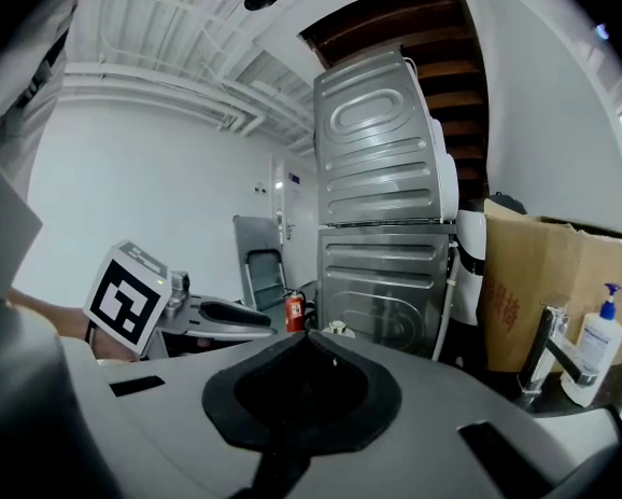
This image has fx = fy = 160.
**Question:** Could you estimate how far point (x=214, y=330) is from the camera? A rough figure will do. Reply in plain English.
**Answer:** Estimated at 13 cm.

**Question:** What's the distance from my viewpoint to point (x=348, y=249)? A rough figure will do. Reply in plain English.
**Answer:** It's roughly 63 cm from the lens.

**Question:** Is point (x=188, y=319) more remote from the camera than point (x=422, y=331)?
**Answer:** no

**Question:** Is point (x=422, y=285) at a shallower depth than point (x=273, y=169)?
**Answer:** yes

